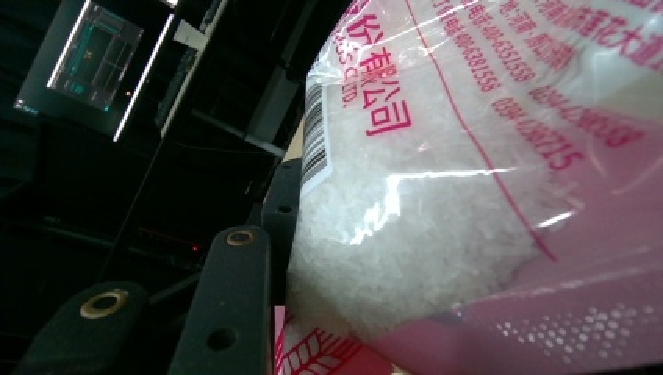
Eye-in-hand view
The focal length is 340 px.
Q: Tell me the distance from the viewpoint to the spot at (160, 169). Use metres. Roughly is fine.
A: 0.94 m
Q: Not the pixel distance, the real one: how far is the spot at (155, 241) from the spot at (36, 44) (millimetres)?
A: 893 mm
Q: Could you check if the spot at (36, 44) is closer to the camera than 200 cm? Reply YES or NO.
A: YES
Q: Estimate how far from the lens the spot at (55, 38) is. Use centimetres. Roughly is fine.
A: 114 cm
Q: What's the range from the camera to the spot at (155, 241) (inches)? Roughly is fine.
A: 58 in
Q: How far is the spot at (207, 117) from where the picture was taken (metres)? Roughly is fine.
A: 1.43 m
